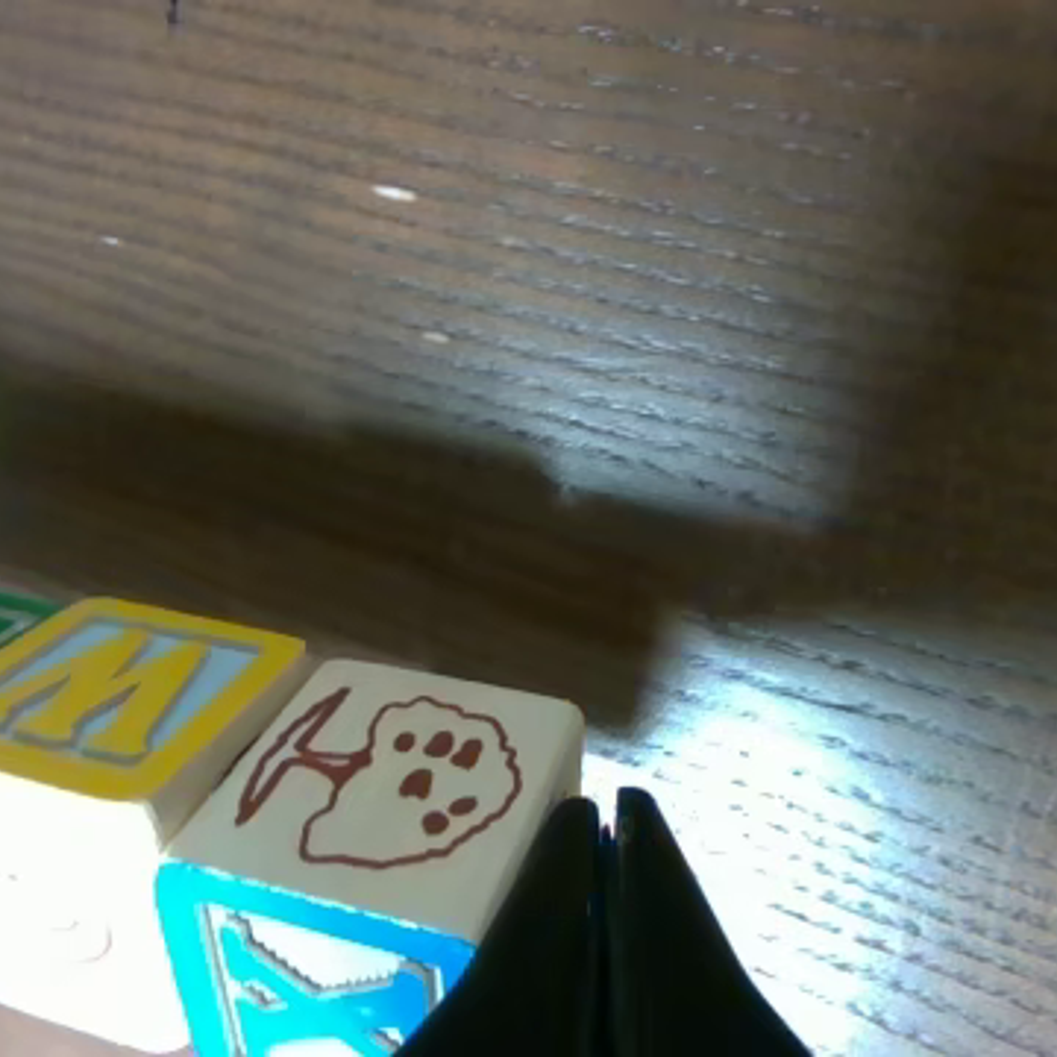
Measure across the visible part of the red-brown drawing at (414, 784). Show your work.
Actual size ~ 2.5 cm
Edges: (256, 767), (516, 795)
Size in the image = sqrt((516 - 256)**2 + (795 - 767)**2) = 262 px
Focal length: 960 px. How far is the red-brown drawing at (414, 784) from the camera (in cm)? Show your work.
Depth = focal length * actual size / size in the image = 960 * 2.5 / 262 = 9.2 cm
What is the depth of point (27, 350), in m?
0.138
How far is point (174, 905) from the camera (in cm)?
8.4
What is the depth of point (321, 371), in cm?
12.3
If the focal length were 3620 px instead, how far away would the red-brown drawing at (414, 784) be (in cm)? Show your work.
Depth = focal length * actual size / size in the image = 3620 * 2.5 / 262 = 34.5 cm
